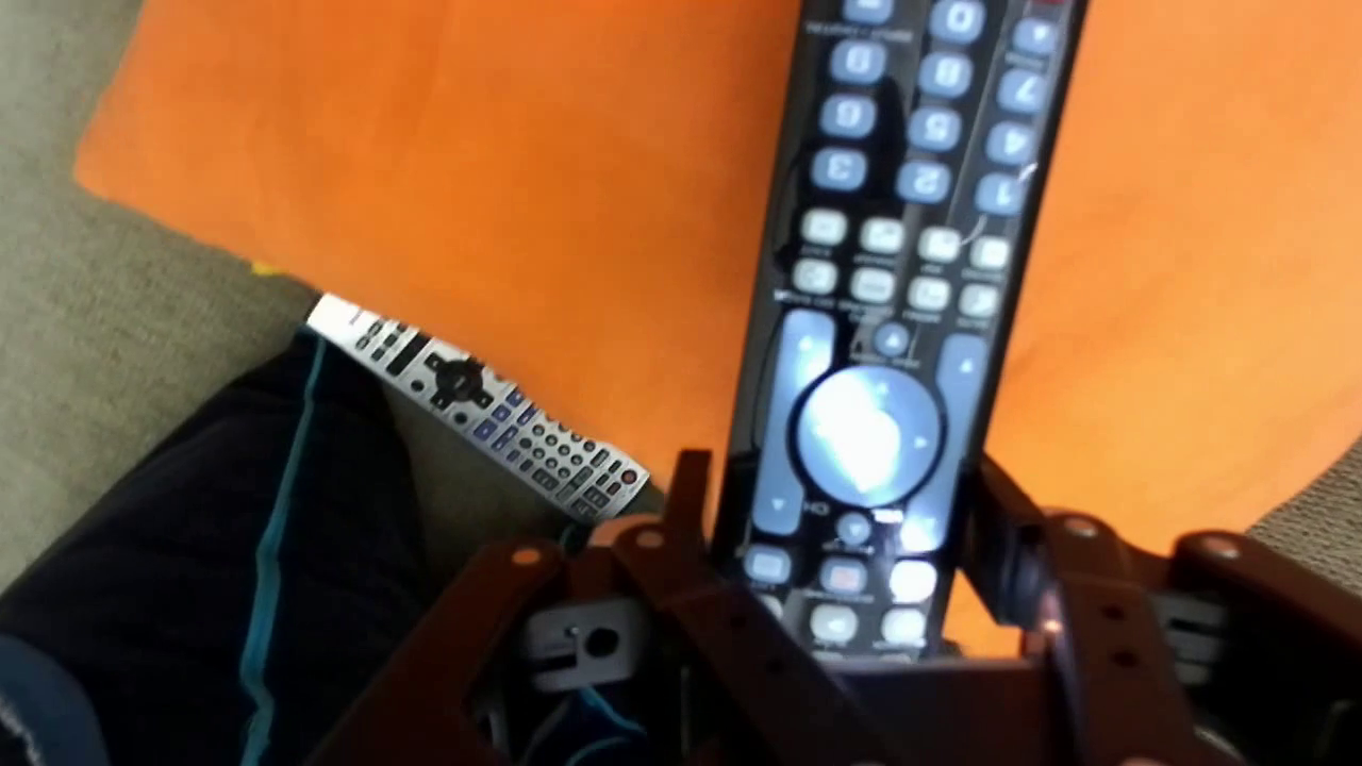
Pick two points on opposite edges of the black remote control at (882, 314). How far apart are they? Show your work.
Real span ~ 4.5 cm
Edge pixels: (755, 287), (1007, 342)
Apparent span = sqrt((1007 - 755)**2 + (342 - 287)**2) = 258 px
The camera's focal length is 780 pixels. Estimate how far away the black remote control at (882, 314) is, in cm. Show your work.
Distance from the camera = focal length * real span / apparent span = 780 * 4.5 / 258 = 13.6 cm
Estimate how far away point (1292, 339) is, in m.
0.199
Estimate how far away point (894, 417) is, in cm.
13.4
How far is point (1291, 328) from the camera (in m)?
0.197
